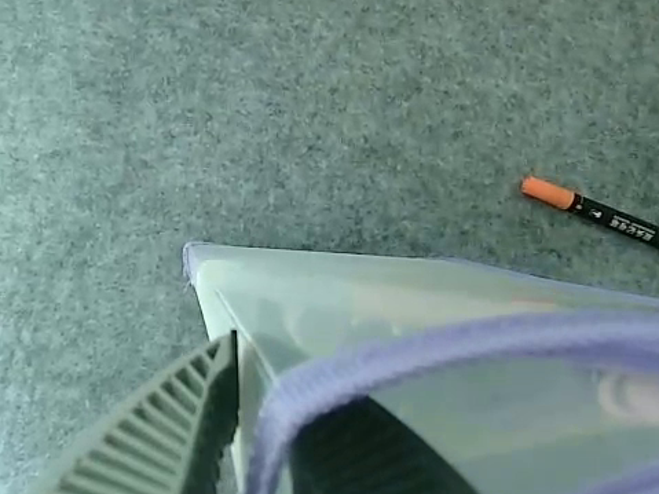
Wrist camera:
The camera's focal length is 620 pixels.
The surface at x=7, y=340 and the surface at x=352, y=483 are 22.9 cm apart.
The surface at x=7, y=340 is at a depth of 26.6 cm.
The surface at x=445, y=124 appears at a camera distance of 33.6 cm.
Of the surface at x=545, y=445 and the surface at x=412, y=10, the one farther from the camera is the surface at x=412, y=10.
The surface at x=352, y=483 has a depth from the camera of 8.8 cm.
